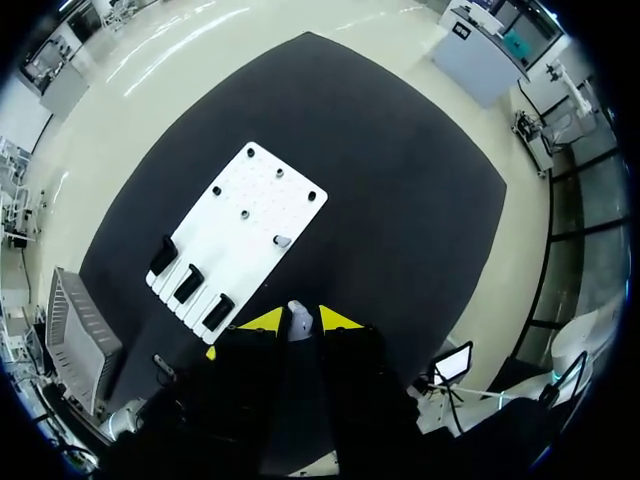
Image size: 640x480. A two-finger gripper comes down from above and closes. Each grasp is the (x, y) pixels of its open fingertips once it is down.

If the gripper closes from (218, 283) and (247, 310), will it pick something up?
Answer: Yes

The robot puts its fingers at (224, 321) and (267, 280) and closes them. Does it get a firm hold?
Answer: No

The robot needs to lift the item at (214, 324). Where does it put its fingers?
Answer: [[211, 300], [233, 320]]

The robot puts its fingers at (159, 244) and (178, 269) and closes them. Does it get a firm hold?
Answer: Yes

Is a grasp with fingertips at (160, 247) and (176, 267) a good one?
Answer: Yes

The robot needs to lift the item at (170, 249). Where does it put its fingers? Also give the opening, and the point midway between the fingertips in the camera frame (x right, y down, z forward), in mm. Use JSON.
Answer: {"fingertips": [[159, 246], [177, 267]], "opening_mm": 48, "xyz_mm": [-215, 36, 273]}

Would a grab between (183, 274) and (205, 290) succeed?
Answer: Yes

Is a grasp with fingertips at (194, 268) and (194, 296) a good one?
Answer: No

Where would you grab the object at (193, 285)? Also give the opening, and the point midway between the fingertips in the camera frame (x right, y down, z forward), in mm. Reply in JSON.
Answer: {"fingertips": [[183, 274], [203, 293]], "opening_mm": 42, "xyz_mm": [-168, 74, 272]}

